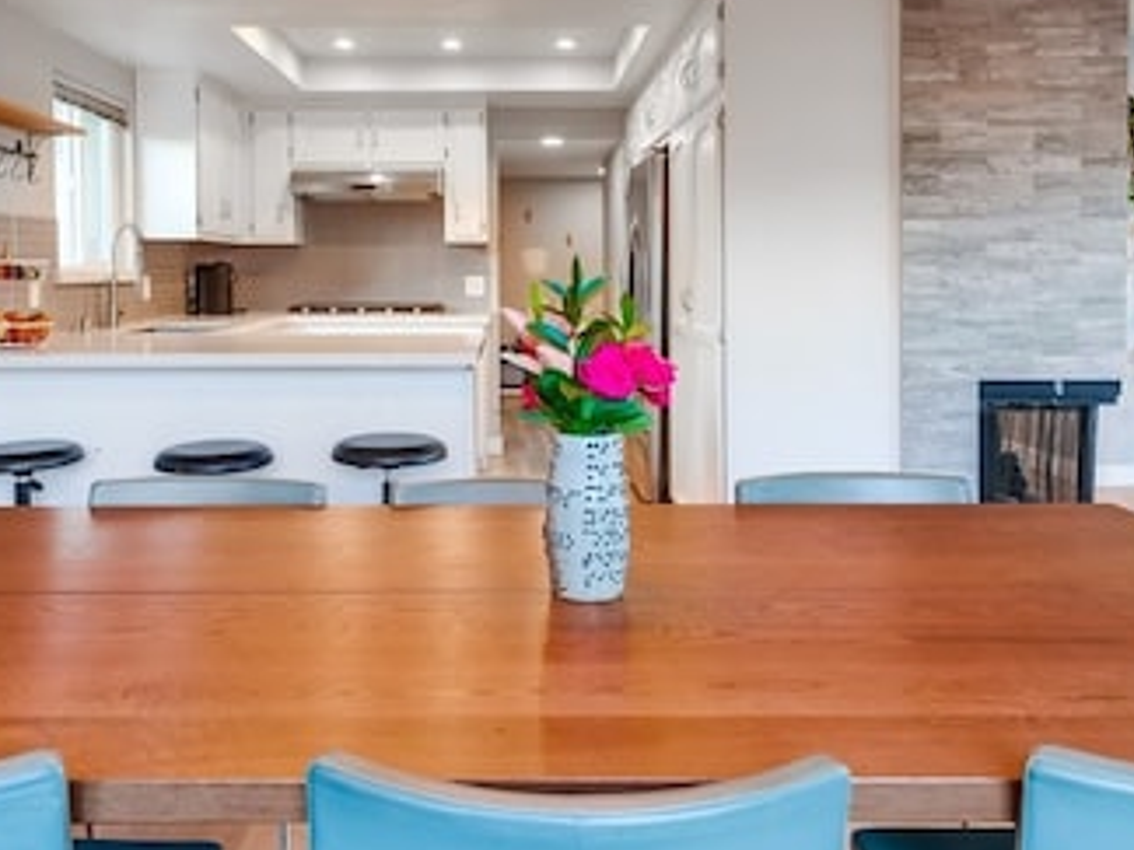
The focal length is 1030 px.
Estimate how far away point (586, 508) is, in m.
1.386
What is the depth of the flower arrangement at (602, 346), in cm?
135.8
